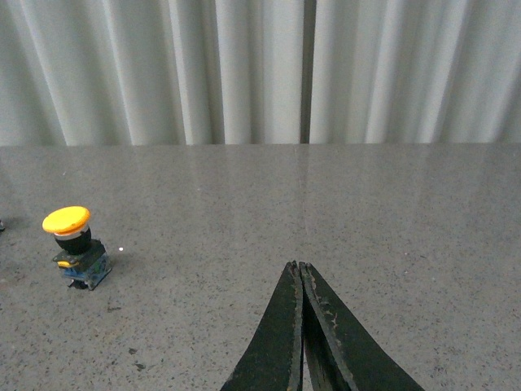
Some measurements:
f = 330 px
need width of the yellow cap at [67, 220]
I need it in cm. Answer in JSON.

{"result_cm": 3.6}

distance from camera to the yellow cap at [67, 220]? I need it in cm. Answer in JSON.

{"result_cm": 28.8}

